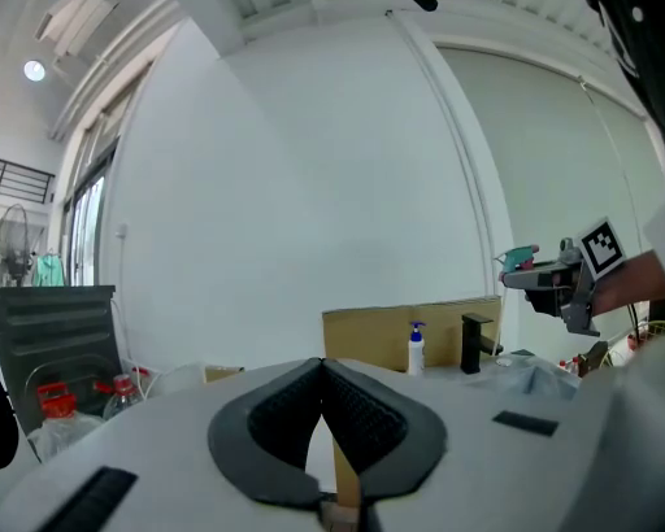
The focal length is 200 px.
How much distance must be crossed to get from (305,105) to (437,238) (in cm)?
76.8

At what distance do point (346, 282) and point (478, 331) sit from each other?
1.410 ft

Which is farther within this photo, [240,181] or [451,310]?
[240,181]

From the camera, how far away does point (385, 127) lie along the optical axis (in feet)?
2.154

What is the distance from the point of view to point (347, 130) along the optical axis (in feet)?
2.217

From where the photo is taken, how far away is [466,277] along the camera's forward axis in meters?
0.602

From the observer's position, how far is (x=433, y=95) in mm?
633

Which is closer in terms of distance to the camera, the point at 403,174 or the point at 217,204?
the point at 403,174

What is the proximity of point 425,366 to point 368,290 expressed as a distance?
12.47 inches

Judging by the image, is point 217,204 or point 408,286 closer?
point 408,286

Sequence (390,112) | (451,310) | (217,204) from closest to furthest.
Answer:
(451,310) < (390,112) < (217,204)

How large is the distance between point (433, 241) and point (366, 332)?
37.4 cm

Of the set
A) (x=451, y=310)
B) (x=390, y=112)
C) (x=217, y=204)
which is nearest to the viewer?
(x=451, y=310)

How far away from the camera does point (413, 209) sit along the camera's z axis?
0.636 meters

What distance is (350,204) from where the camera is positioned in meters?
0.667

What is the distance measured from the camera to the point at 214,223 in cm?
74.7

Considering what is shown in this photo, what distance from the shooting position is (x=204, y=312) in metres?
0.745

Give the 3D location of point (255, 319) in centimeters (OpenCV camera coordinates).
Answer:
(-29.4, 20.9, 70.5)

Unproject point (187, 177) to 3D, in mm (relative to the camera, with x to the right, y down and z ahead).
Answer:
(-726, -450, 787)

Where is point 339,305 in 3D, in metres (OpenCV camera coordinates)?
(0.025, 0.135, 0.658)

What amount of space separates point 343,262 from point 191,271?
680mm

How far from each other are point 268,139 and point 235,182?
0.767ft

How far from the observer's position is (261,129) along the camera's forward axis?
729 mm
